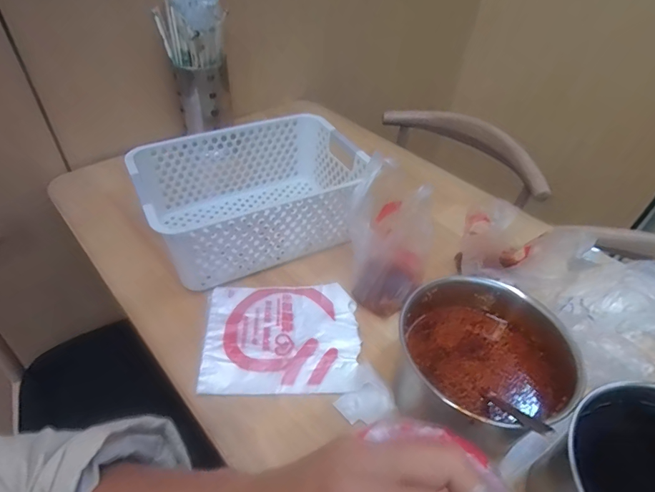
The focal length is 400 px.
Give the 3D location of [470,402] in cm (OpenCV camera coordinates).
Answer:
(13.1, 14.5, 37.3)

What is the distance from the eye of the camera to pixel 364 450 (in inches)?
6.68

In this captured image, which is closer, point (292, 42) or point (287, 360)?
point (287, 360)

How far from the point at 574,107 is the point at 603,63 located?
128 mm

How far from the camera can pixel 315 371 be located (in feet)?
1.46

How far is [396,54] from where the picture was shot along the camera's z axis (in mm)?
1083

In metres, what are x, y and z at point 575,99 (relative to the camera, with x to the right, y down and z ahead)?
(0.746, -0.440, 1.272)

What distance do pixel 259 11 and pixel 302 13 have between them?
0.09 m

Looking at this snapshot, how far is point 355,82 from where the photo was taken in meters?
1.01

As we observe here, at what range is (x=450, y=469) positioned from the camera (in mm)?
166

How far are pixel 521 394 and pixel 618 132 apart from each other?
3.965 feet

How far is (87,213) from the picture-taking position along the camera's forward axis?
68.6 centimetres

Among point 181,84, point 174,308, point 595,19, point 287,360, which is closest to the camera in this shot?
point 287,360

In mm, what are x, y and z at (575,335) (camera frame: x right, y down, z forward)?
(266, 97, 444)

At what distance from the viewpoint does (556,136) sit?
1323 mm

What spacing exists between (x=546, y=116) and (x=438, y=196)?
669 mm

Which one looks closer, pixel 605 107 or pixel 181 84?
pixel 181 84

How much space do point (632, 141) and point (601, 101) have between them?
0.15m

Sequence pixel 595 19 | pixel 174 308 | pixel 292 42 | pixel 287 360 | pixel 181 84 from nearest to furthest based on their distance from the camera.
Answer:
pixel 287 360 → pixel 174 308 → pixel 181 84 → pixel 292 42 → pixel 595 19

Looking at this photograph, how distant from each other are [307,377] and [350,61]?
2.545 ft

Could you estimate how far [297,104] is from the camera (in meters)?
0.92

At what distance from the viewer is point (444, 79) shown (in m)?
1.31

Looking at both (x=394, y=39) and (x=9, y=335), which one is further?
(x=394, y=39)
